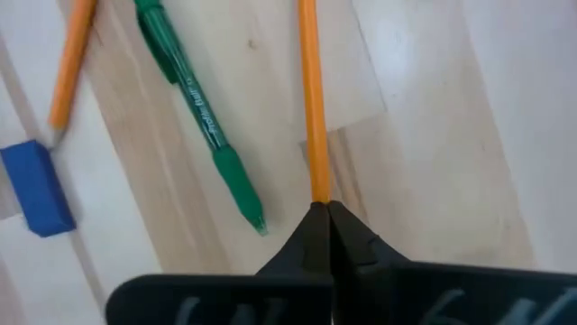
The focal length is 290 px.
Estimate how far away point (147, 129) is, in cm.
14.7
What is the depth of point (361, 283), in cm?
6.2
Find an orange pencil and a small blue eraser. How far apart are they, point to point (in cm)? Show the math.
Orange pencil: pixel (65, 80), depth ≈ 14.2 cm
Small blue eraser: pixel (27, 159), depth ≈ 14.6 cm
Offset in the image plane ≈ 4.4 cm
Depth offset = 14.6 − 14.2 = 0.4 cm
Total distance = √(offset in the image plane² + depth offset²) = √(4.4² + 0.4²) = 4.4 cm
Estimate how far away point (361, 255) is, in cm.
6.6
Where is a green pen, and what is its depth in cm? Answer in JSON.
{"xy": [155, 23], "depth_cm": 13.3}
